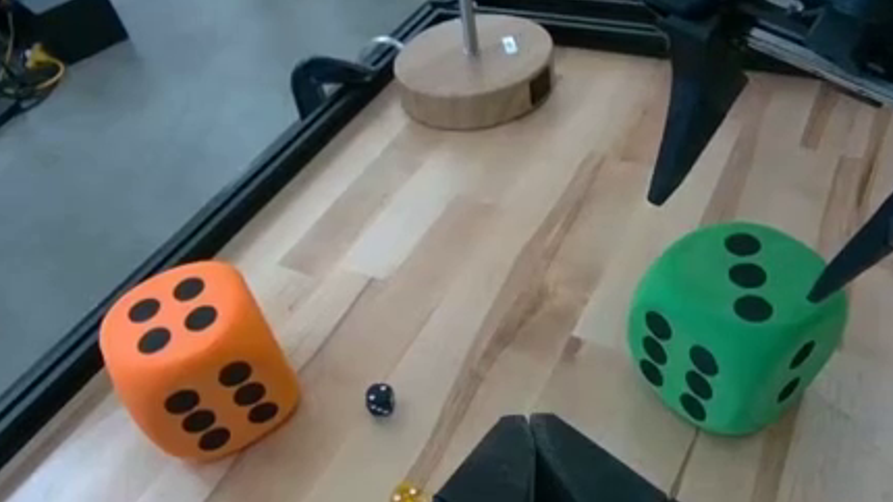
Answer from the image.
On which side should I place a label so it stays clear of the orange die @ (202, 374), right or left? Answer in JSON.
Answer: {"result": "right"}
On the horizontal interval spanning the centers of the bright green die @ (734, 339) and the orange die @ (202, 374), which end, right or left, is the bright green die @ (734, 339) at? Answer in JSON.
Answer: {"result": "right"}
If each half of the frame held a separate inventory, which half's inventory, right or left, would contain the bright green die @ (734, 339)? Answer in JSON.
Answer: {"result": "right"}
